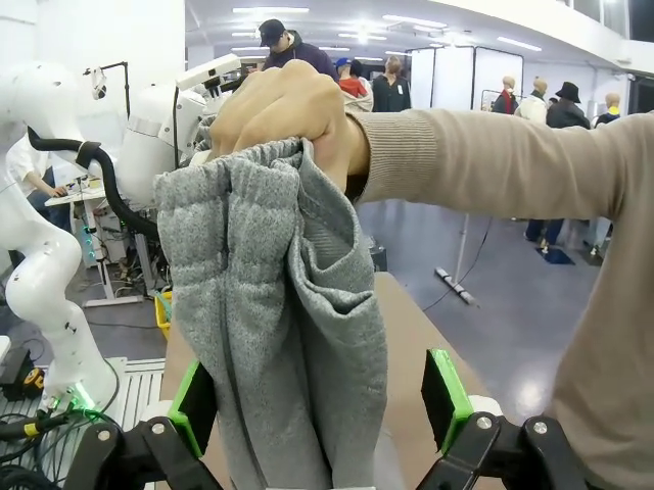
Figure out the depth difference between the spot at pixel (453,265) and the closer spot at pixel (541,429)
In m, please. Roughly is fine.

2.8 meters.

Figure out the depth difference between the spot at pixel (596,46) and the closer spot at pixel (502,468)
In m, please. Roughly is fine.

3.5 meters.

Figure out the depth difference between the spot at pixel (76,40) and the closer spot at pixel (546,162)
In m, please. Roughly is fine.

2.3 meters.

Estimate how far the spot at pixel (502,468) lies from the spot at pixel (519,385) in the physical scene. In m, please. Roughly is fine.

2.0 meters.

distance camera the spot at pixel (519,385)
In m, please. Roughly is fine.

1.7 meters.

